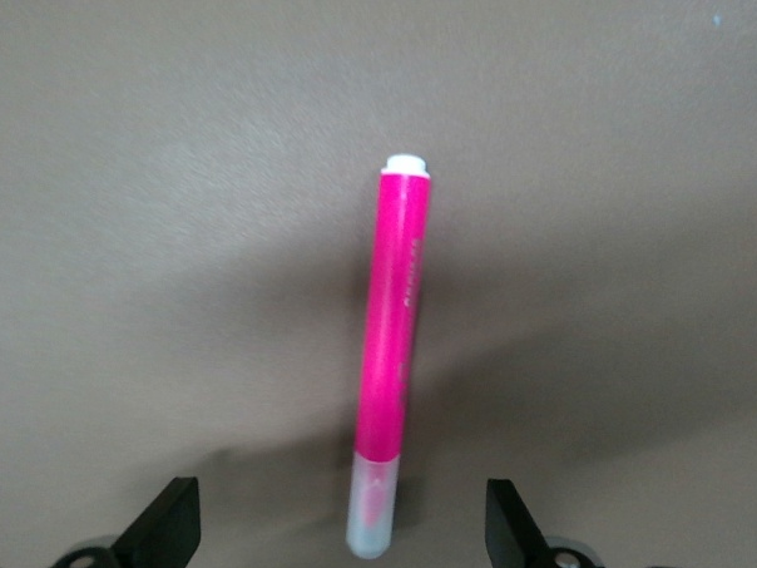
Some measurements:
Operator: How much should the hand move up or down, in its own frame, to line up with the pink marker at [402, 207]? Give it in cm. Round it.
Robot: 9cm up
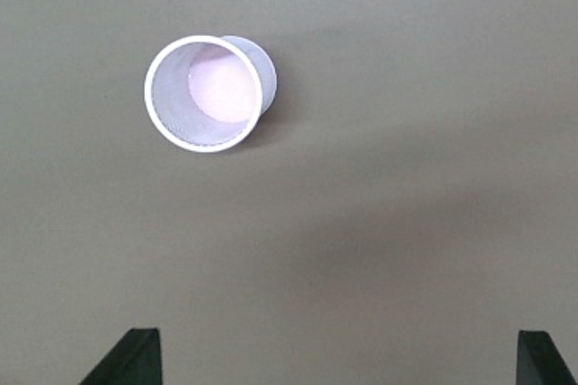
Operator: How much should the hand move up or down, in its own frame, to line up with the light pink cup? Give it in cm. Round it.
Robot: 6cm up
